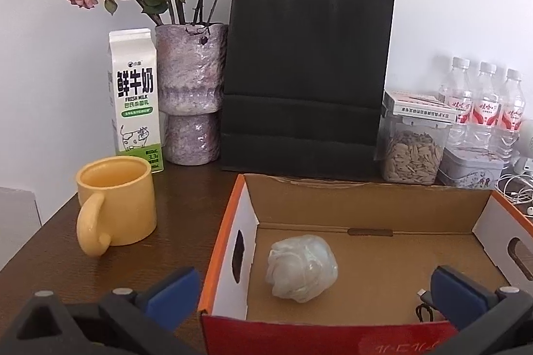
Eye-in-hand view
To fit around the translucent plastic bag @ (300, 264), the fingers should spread six centimetres.
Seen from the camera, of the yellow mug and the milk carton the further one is the milk carton.
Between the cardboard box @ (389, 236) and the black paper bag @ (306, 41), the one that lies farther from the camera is the black paper bag.
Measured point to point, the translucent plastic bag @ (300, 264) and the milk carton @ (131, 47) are forty-one centimetres apart.
